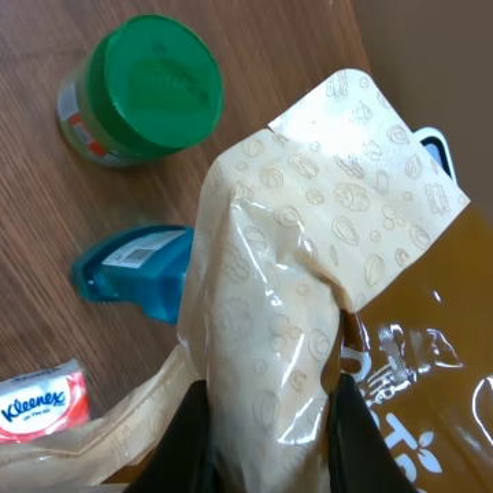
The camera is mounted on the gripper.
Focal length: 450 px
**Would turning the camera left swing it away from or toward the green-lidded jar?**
toward

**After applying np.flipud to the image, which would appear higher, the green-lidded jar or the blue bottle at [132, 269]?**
the blue bottle

